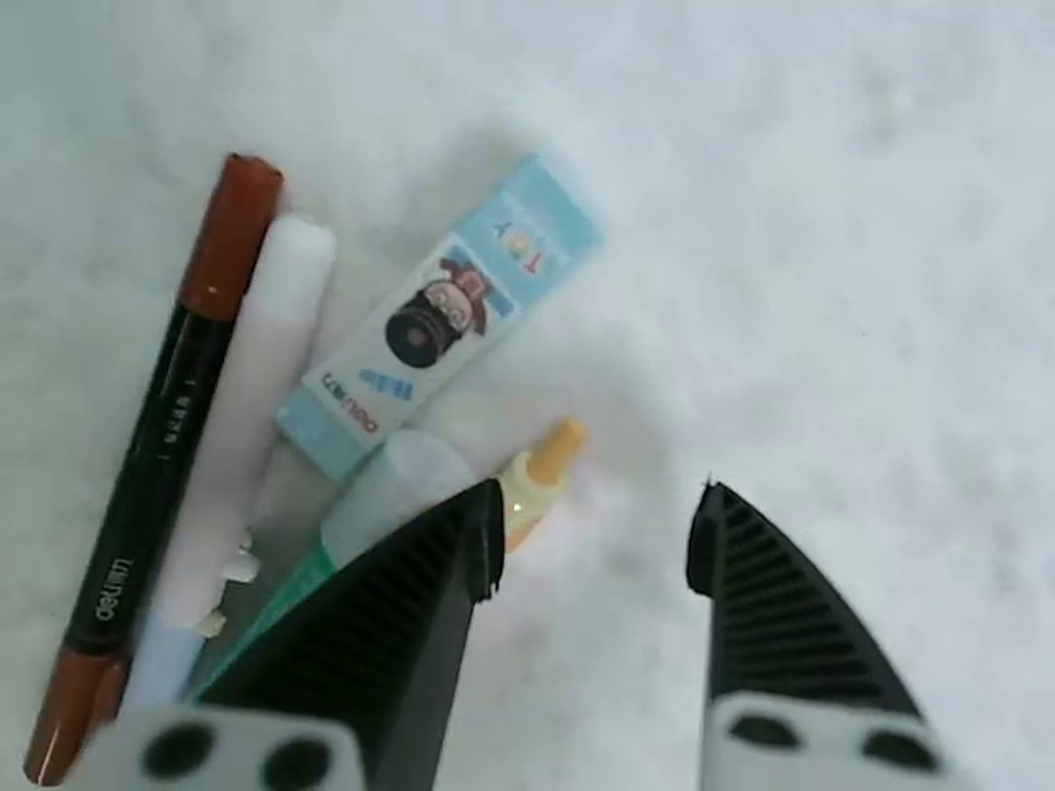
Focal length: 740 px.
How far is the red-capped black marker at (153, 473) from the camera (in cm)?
13.9
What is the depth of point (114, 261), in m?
0.143
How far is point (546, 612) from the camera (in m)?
0.162
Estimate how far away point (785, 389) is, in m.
0.143
